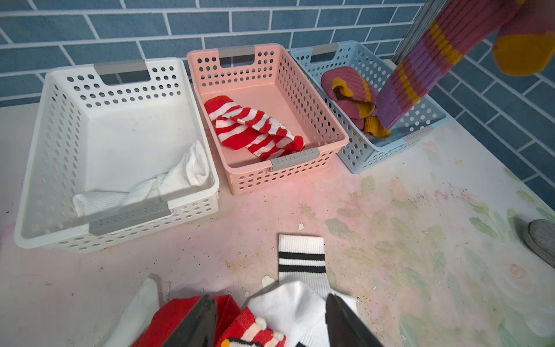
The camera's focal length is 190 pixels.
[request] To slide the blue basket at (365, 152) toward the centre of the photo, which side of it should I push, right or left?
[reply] right
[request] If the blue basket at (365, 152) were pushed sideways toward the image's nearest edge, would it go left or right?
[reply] right
